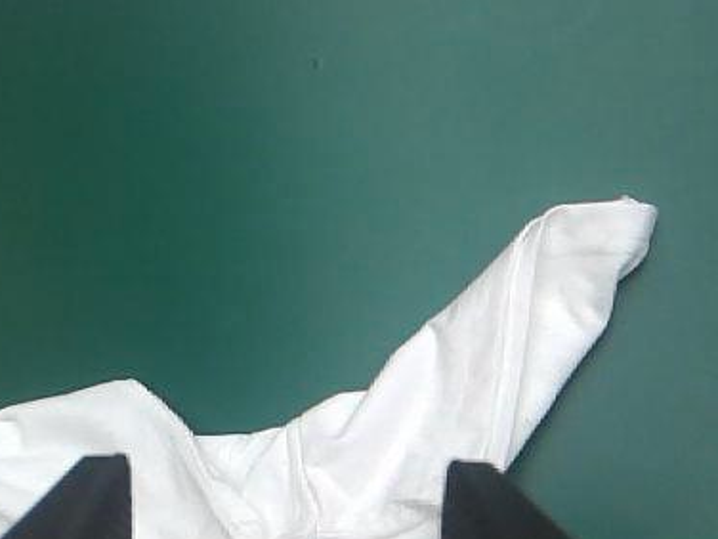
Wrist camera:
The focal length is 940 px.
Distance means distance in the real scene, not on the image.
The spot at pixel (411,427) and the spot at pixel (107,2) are 28 cm apart.
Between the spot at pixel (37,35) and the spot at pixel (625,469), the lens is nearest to the spot at pixel (625,469).
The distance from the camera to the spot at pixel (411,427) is 39 cm.
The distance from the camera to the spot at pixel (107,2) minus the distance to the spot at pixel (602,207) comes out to 10 cm.
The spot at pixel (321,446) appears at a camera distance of 40 cm.
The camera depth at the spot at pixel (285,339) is 42 cm.
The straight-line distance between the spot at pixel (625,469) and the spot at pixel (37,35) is 37 cm.
